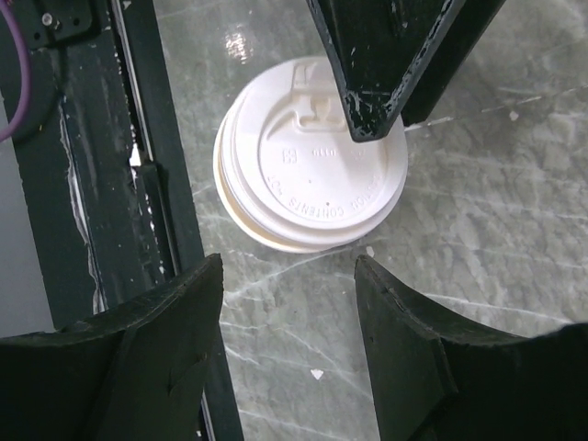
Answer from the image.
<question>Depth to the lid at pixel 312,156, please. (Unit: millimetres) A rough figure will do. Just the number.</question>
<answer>160</answer>
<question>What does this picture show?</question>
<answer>It shows a round white plastic lid on a grey marbled surface, with black gripper parts around it.</answer>
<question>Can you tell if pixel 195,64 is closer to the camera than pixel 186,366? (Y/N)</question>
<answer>N.</answer>
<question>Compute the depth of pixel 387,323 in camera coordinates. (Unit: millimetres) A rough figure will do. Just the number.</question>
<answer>92</answer>
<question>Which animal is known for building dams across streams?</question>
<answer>The beaver is known for building dams.</answer>
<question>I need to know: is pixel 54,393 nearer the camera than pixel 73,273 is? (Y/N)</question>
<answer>Y.</answer>
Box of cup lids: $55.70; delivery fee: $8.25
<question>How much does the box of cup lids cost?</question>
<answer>$55.70</answer>
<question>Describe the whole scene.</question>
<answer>A white disposable-cup style lid with raised lettering sits on a grey, veined surface. Two black gripper fingers reach in from the bottom edge, and another black angular object comes down from the top over the lid. On the left there is a dark strip and part of a purple cable.</answer>
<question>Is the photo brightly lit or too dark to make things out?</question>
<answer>It is lit well enough to make out the main things clearly.</answer>
